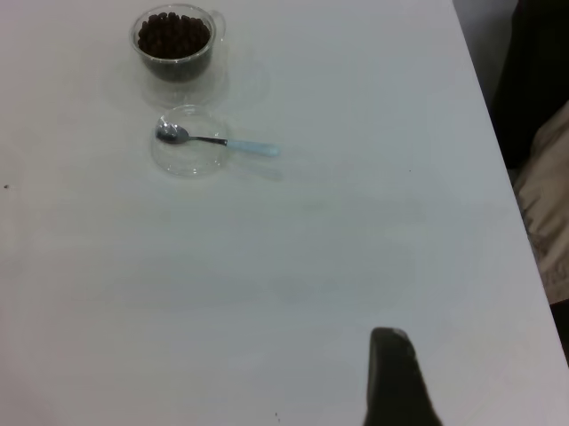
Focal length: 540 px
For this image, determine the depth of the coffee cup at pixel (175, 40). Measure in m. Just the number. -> 0.555
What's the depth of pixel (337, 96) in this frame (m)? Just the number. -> 0.612
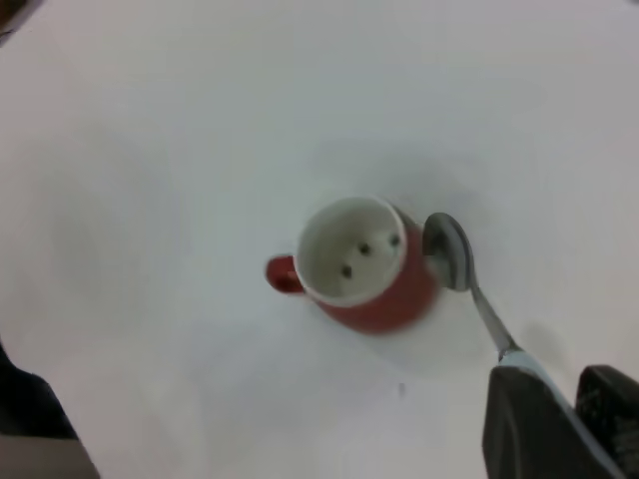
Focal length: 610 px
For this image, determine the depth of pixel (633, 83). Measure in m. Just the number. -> 0.433
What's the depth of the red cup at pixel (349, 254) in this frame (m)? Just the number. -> 0.411
